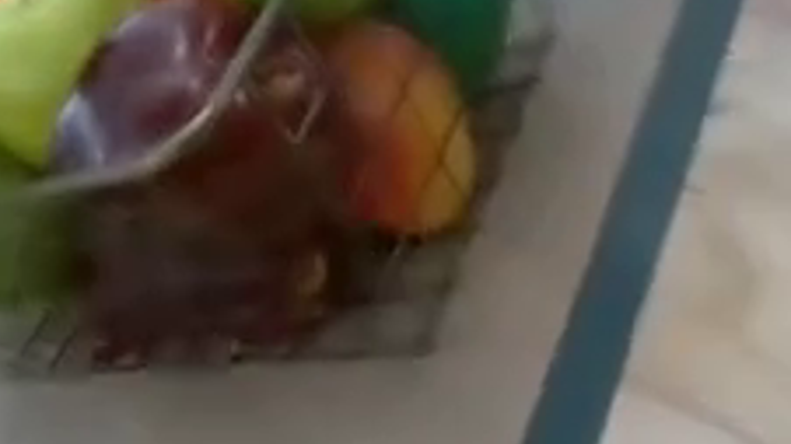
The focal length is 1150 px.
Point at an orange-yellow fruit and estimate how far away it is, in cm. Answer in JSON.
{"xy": [393, 89], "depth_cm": 36.2}
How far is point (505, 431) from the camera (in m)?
0.343
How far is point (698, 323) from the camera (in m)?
0.333
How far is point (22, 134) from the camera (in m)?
0.392
